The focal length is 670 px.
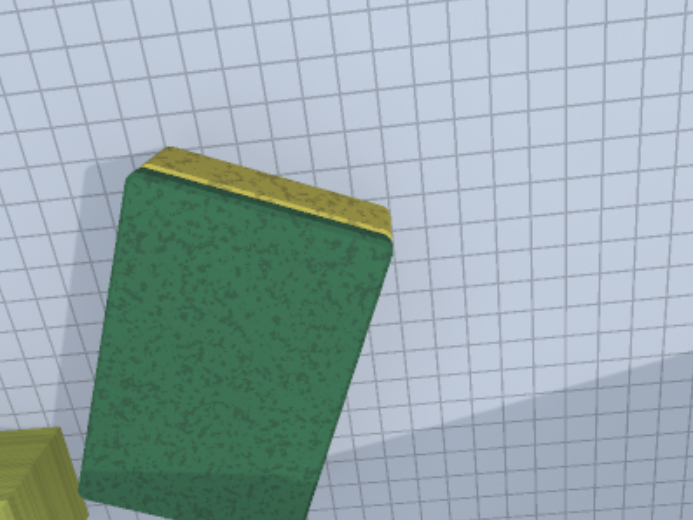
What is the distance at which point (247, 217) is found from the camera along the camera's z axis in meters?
0.14

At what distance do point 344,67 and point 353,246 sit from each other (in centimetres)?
4.3

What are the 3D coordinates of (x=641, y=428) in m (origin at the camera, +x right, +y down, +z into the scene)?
(0.084, 0.048, 0.188)

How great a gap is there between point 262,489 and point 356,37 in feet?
0.36

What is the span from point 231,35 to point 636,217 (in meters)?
0.11

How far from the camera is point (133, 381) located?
6.13 inches

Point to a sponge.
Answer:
(229, 342)

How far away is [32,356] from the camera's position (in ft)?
0.61

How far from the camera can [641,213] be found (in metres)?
0.17

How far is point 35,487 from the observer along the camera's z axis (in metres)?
0.18

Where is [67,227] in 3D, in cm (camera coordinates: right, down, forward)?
(-7.0, -0.8, 17.2)

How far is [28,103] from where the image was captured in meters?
0.16

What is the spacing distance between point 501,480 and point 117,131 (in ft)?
0.47

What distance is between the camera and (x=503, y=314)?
176mm

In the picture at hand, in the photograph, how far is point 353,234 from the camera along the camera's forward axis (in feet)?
0.46
